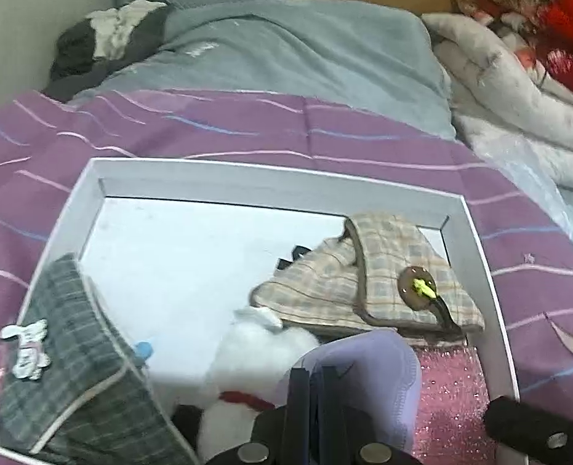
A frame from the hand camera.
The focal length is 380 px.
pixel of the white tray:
(488, 302)
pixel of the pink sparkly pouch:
(448, 413)
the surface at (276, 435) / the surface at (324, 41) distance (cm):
63.9
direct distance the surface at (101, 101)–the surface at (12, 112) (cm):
10.9
